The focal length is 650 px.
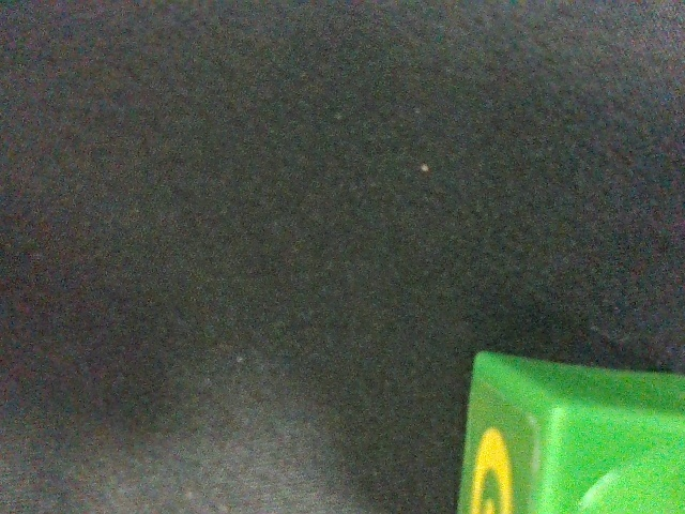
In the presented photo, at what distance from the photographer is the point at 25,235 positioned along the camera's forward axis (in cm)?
9.9

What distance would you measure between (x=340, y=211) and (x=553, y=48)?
4.0cm

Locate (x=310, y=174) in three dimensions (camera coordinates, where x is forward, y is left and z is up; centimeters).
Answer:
(9.8, 0.5, 1.3)

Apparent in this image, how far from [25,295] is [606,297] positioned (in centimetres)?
8.7

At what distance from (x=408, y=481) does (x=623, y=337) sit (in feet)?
0.126

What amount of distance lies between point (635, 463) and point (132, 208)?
7.5 cm

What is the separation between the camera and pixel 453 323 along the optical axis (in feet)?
0.320

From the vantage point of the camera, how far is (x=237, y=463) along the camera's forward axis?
99 mm

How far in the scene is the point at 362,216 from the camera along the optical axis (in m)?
0.098

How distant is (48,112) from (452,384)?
0.073 metres

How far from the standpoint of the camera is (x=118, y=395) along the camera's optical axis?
0.099 m

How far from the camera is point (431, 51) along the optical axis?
3.84 inches

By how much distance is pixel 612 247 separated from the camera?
97 mm

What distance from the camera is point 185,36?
0.324 ft

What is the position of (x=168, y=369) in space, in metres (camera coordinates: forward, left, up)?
(0.099, 0.026, -0.017)

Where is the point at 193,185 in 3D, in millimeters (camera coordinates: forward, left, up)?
(99, 23, 11)

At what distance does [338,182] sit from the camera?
0.322 feet
